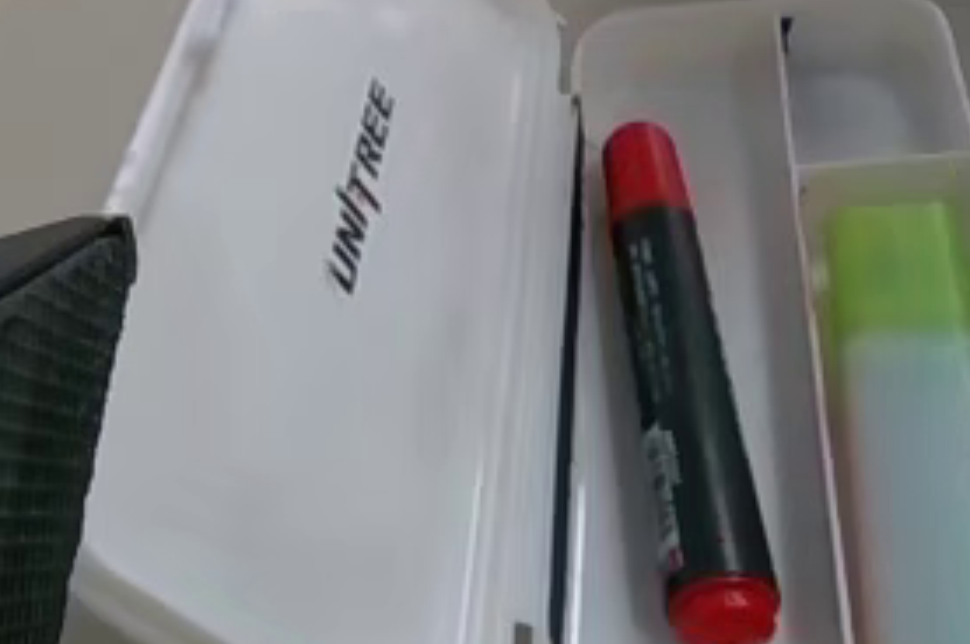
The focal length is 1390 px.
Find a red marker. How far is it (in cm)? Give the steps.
Position in the image: (684, 425)
Opposite edges: (634, 397), (731, 383)
Size in pixels = sqrt((731 - 634)^2 + (397 - 383)^2) = 98 px
Physical size: about 1.7 cm
Distance from the camera = focal length * physical size / size in pixels = 1390 * 1.7 / 98 = 24.1 cm
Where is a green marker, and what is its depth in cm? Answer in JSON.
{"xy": [926, 495], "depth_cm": 23.3}
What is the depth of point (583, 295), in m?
0.29
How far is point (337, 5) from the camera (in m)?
0.26
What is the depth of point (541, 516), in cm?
24.0
